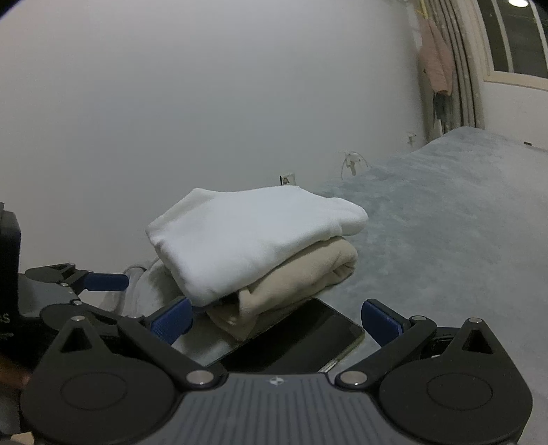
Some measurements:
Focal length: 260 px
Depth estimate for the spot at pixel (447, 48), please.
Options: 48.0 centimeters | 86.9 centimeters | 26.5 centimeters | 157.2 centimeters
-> 157.2 centimeters
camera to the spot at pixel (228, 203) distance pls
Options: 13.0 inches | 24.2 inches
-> 13.0 inches
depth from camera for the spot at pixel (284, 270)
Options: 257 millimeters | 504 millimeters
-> 257 millimeters
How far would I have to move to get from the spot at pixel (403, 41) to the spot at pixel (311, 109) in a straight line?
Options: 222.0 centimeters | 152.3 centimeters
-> 152.3 centimeters
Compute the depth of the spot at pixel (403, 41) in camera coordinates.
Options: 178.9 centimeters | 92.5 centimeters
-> 178.9 centimeters
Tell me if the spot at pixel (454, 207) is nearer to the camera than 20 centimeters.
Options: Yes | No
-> No
